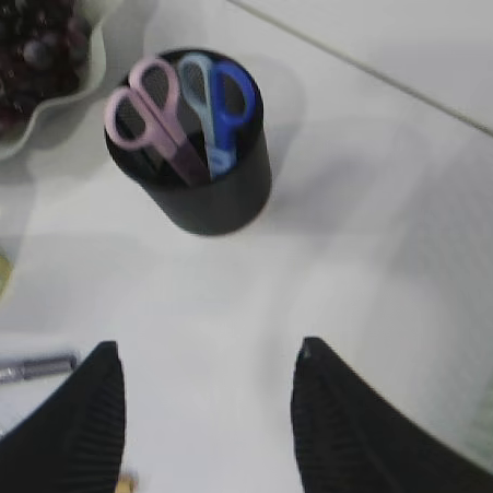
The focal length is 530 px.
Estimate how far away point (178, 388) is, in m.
0.34
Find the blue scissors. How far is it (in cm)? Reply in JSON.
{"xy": [221, 125], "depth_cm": 27.6}
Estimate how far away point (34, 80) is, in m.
0.36
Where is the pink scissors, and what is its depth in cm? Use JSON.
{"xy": [162, 133], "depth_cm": 27.4}
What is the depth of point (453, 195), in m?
0.34
